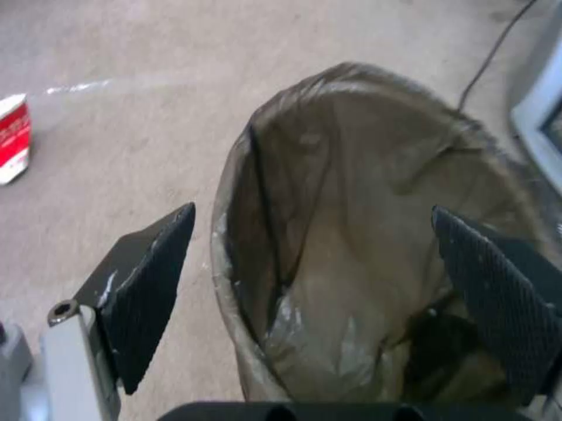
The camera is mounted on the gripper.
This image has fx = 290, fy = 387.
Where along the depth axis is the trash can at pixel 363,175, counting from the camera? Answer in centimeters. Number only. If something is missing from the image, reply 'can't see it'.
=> 32.4
